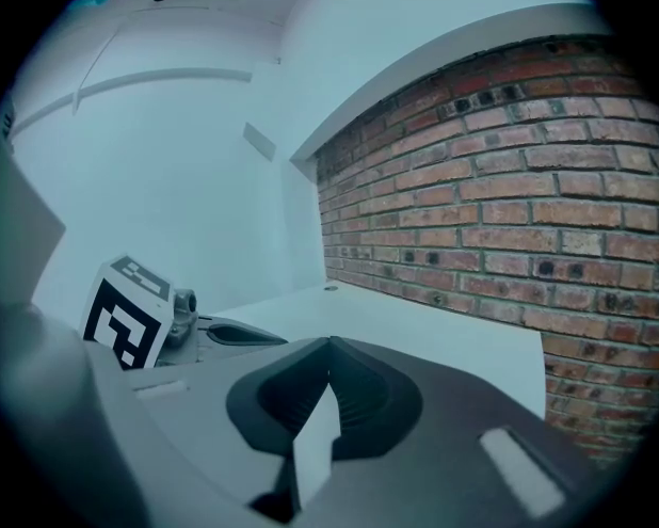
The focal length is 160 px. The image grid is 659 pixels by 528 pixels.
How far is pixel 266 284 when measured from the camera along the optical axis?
808 mm

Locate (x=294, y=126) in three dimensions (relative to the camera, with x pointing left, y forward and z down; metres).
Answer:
(0.162, 0.602, -0.634)

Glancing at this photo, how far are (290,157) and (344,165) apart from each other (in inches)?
11.68

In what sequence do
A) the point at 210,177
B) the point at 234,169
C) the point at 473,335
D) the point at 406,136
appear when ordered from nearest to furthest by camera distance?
1. the point at 473,335
2. the point at 406,136
3. the point at 210,177
4. the point at 234,169

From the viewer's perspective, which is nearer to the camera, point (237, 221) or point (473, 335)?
point (473, 335)

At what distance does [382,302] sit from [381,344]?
0.701ft

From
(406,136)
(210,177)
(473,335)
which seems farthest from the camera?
(210,177)

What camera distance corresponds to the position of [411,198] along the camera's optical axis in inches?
16.69

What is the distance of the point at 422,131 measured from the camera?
1.107ft

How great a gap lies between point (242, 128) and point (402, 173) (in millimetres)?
873

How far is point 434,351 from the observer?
256 mm

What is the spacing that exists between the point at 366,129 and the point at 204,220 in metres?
0.788

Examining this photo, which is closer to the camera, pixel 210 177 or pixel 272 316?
pixel 272 316

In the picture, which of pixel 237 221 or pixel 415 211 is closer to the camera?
pixel 415 211

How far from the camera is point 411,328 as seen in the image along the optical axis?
0.349 metres

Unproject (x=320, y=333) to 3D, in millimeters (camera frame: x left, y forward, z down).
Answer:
(23, 380, 172)

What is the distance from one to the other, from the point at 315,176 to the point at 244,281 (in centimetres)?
65.4

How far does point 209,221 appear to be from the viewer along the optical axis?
2.110ft

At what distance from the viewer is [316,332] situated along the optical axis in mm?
384

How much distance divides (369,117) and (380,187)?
0.911ft

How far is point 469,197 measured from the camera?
0.294 meters

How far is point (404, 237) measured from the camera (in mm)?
468

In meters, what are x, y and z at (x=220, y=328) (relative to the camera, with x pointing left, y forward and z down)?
(0.120, 0.151, 0.070)
